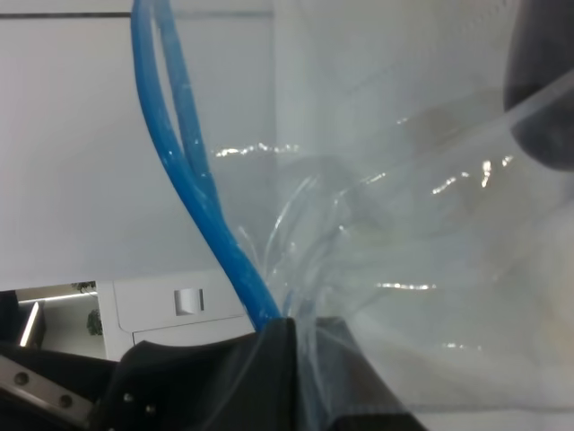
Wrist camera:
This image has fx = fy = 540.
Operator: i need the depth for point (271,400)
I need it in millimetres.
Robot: 85
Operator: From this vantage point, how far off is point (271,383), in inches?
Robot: 3.5
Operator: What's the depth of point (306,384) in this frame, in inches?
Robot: 3.7
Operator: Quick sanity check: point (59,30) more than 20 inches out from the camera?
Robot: yes
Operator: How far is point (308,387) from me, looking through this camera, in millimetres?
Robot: 94
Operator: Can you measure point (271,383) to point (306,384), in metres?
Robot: 0.008
